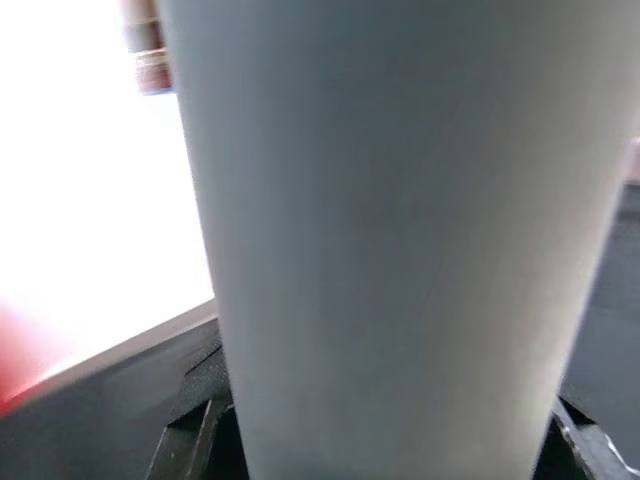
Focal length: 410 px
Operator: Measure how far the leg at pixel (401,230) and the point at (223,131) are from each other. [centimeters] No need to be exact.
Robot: 2
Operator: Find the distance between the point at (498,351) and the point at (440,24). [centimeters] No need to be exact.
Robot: 4
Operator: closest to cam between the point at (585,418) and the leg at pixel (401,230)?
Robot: leg at pixel (401,230)
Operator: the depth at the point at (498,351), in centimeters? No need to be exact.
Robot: 5
